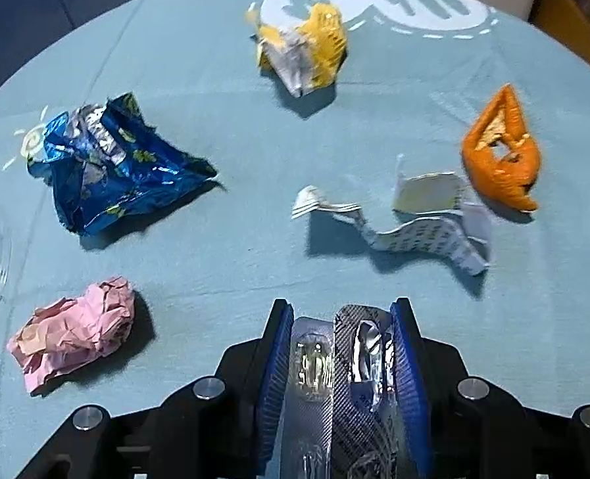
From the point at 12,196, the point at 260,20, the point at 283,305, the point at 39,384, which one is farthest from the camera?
the point at 260,20

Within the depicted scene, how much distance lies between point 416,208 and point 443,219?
0.52 inches

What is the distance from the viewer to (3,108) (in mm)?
223

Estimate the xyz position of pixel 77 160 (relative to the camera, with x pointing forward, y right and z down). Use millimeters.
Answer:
(150, -91, -31)

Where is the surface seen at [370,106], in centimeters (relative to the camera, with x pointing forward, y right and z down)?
(19.4, 3.7, -6.7)

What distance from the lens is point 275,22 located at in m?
0.228

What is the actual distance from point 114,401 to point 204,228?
0.083 m

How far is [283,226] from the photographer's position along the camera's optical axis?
0.170 metres

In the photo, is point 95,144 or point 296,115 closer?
point 95,144

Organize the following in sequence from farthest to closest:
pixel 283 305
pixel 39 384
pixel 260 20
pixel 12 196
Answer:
pixel 260 20, pixel 12 196, pixel 39 384, pixel 283 305

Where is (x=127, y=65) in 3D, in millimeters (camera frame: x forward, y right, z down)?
(223, -108, -107)

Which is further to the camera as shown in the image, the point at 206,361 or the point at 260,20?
the point at 260,20

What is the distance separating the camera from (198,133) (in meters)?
0.194

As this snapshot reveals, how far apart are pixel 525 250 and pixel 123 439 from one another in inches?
6.46

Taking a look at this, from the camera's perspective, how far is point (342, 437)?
0.324 feet

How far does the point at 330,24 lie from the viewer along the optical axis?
0.202 m

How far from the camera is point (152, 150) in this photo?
0.531 feet

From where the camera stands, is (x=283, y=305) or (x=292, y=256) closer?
(x=283, y=305)

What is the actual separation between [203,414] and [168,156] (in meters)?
0.120

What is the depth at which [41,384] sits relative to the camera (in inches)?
5.46

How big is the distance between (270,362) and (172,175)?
0.104m

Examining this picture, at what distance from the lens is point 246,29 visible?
0.227 m

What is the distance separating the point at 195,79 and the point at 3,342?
17.3 centimetres
